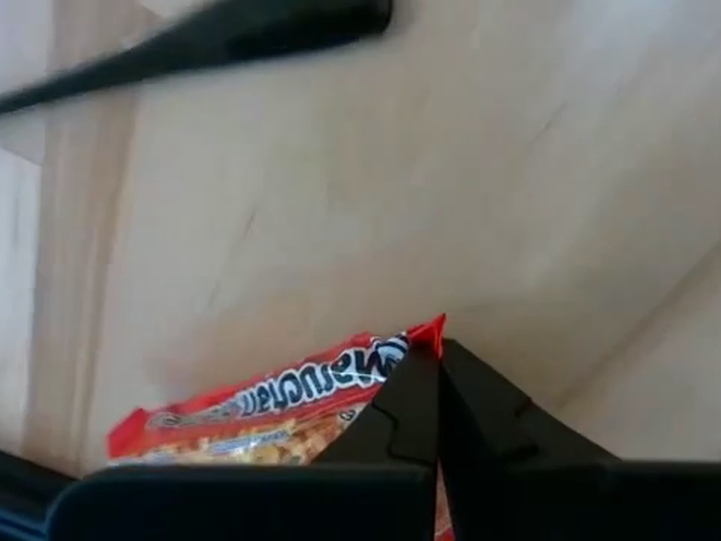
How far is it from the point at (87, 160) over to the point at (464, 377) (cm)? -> 11 cm
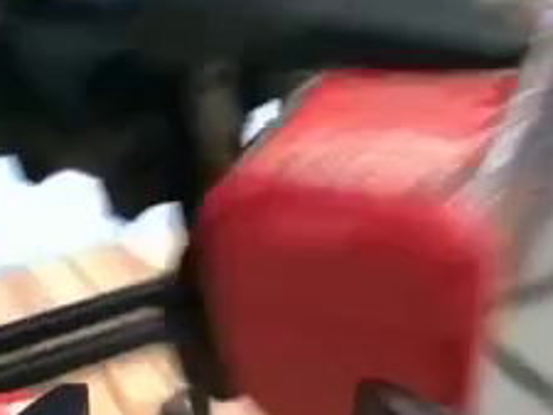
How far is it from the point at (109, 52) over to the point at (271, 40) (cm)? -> 6 cm
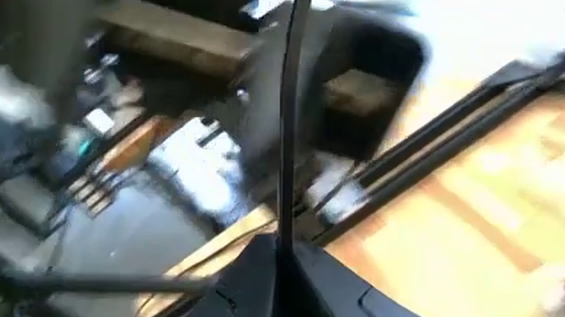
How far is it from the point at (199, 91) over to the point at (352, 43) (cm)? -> 6 cm
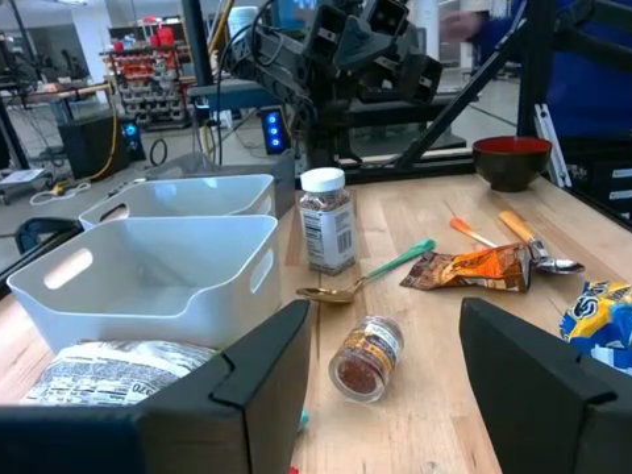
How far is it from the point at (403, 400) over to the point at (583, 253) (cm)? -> 28 cm
